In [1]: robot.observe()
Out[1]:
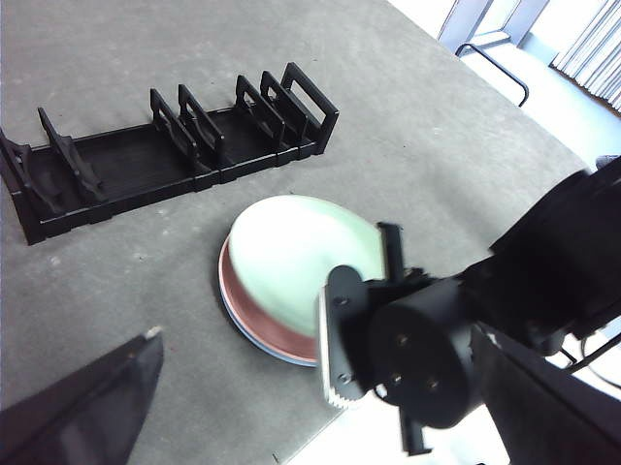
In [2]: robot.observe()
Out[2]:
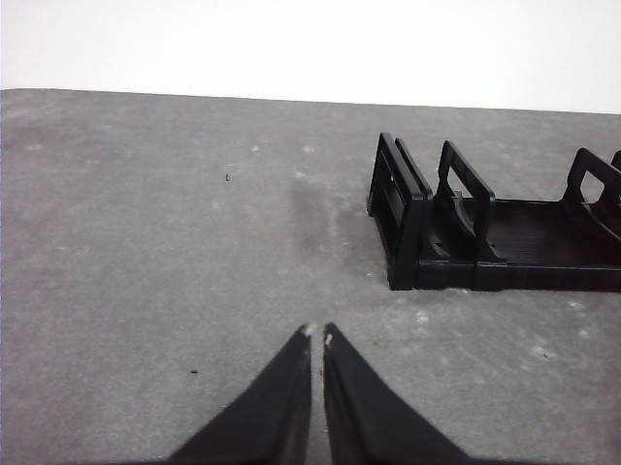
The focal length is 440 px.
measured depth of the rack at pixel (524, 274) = 33 cm.
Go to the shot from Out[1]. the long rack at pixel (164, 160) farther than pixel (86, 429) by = 48 cm.
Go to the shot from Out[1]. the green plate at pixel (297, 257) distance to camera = 50 cm.
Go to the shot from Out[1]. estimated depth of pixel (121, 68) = 66 cm.
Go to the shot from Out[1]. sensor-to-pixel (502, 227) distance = 70 cm.
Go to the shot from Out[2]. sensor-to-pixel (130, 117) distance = 58 cm.
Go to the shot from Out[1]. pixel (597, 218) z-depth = 19 cm.
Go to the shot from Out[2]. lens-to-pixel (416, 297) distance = 32 cm.
